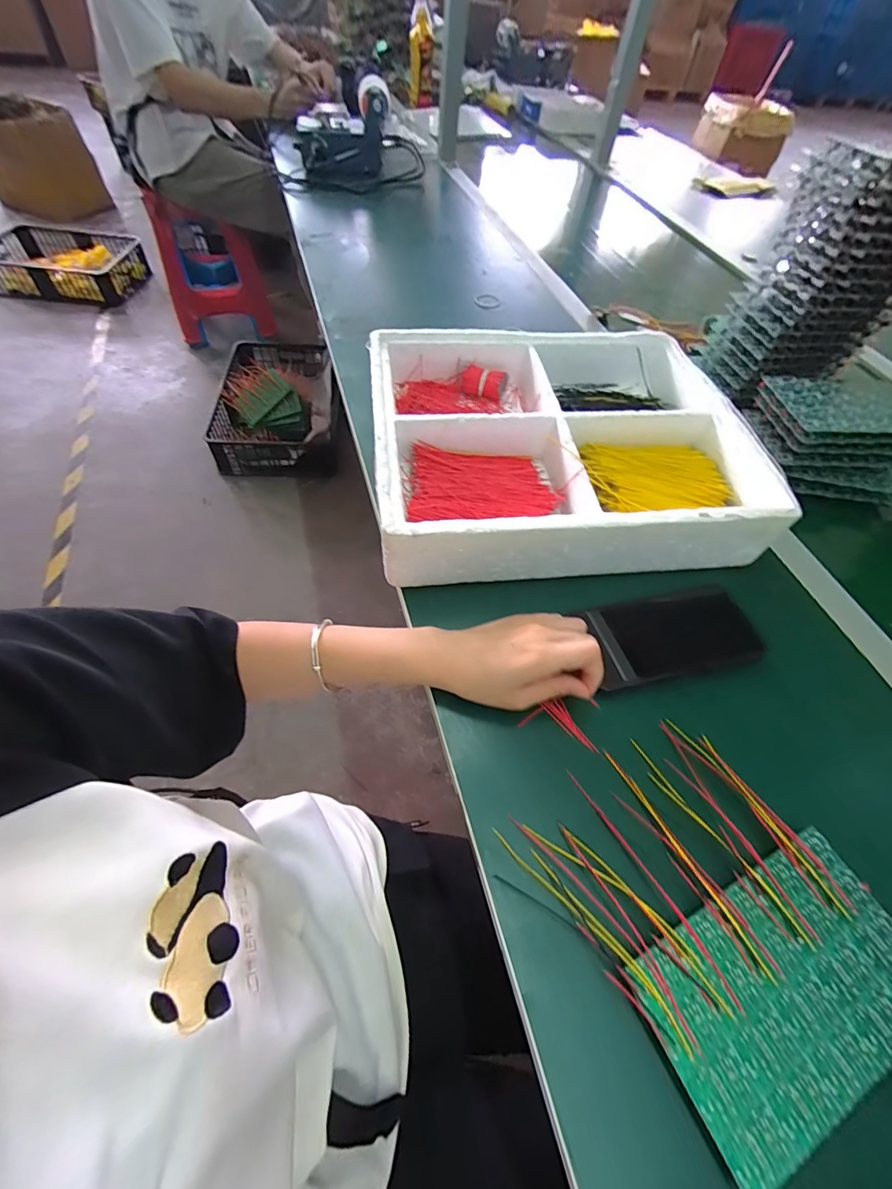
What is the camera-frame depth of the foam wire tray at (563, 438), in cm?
49.2
